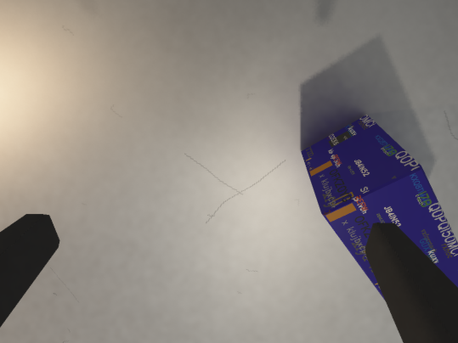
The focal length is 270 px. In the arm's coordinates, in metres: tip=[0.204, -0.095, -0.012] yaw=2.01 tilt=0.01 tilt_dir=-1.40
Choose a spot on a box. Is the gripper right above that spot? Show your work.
Box: at (381, 191)
Spot straight below the gripper: (230, 126)
Error right in the image ≈ 0.064 m
Error up in the image ≈ -0.001 m
Image right, in the arm's axes = (cos(yaw), sin(yaw)) = (cos(2.01), sin(2.01)) = (-0.425, 0.905)
Image up, in the arm's axes = (-sin(yaw), cos(yaw)) = (-0.905, -0.425)
Move = error right × image right + error up × image up = 0.064 × (-0.425, 0.905) + (-0.001) × (-0.905, -0.425) = (-0.026, 0.058) m
New position = tip + move = (0.204, -0.095) + (-0.026, 0.058) = (0.178, -0.037) m
Length of the move = √((-0.026)² + 0.058²) = 0.064 m
Lined up (within 0.02 m)? 0.064 ≥ 0.02, so no
